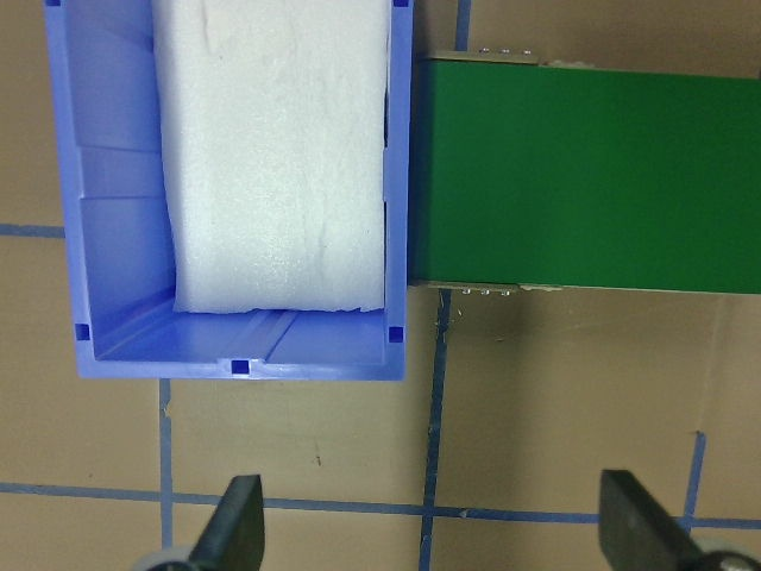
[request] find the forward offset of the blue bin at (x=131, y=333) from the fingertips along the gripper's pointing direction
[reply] About 21.7 centimetres
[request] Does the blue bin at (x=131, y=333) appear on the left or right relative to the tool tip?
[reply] Left
